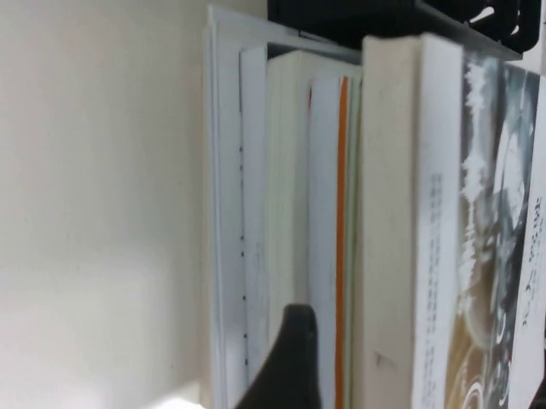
Looking through the camera, the surface at (173, 371) is about 26.0 cm away.
Measured from the camera, the surface at (314, 53) is 23.1 cm away.
The range from the camera to the surface at (363, 24) is 27.7 cm.
The surface at (91, 74) lies at roughly 21.8 cm from the camera.
From the lens, the surface at (212, 196) is about 22.0 cm away.
The surface at (117, 243) lies at roughly 23.1 cm from the camera.
The surface at (91, 74) and the surface at (117, 243) sit about 7.4 cm from each other.
From the viewpoint of this photo, the surface at (274, 199) is 21.9 cm away.
